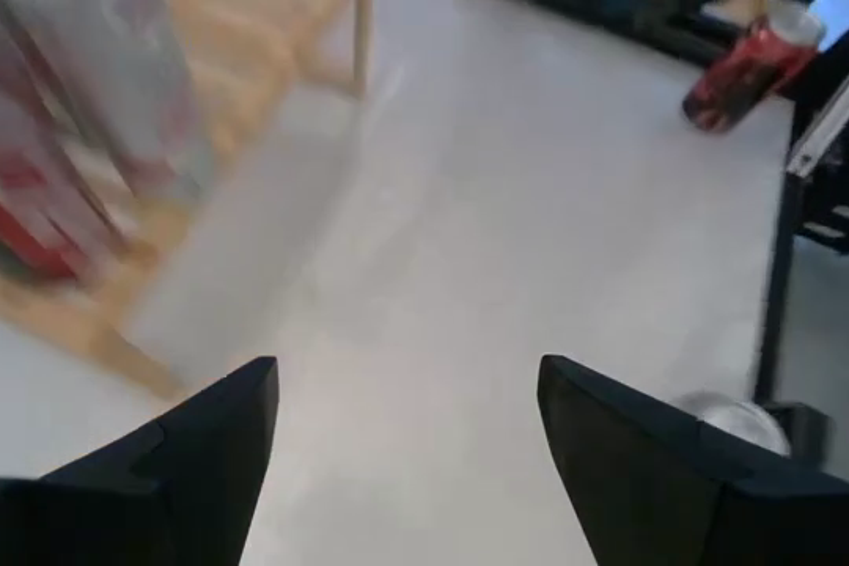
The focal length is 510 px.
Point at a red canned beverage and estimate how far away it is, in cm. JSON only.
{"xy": [772, 52], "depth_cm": 47.7}
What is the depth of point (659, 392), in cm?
46.0
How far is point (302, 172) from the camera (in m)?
0.53
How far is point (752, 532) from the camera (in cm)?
5.4
